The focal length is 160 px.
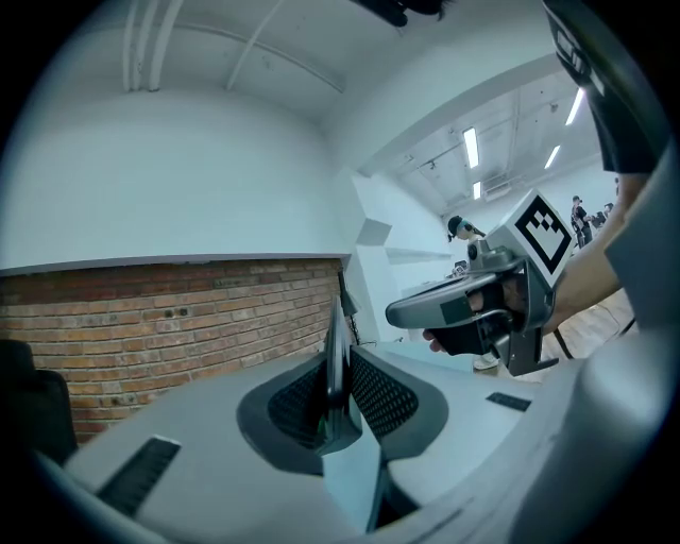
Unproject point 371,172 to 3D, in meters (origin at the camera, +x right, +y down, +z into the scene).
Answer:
(0.284, -0.873, 1.312)

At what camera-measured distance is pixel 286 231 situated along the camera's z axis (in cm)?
86.6

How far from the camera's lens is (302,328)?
90.4 cm

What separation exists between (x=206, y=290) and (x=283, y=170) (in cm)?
88.5

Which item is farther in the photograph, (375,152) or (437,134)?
(437,134)

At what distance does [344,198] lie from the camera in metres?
1.193

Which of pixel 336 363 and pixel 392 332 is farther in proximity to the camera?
pixel 392 332

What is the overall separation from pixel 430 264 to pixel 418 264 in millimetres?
775

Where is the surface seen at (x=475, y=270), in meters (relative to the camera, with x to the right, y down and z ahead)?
(0.147, 0.002, 0.144)

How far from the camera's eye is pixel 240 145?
779mm

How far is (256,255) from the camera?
747mm

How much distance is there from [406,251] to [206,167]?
7.064ft

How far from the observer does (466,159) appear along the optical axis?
7.988 ft

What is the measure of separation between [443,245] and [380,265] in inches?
139.27

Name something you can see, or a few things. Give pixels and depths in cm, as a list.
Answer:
- calculator (333, 338): 9.8 cm

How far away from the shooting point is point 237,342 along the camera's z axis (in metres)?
0.652

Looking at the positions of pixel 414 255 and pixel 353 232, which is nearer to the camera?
pixel 353 232

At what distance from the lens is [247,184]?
2.500 feet
